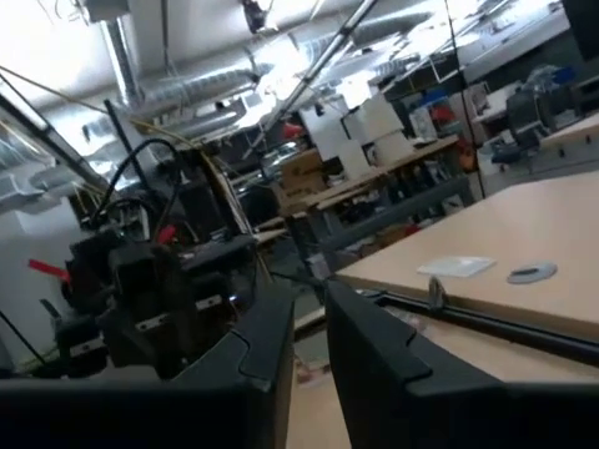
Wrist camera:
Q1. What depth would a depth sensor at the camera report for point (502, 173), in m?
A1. about 3.86 metres

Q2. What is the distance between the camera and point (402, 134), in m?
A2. about 2.48 metres

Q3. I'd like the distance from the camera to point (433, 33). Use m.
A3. about 4.92 metres

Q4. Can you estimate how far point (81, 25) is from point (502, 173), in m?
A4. about 3.59 metres

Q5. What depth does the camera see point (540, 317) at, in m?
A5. about 0.55 metres

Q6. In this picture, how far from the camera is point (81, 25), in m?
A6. about 2.44 metres

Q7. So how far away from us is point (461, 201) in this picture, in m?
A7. about 2.75 metres

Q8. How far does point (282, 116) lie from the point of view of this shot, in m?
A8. about 4.91 metres

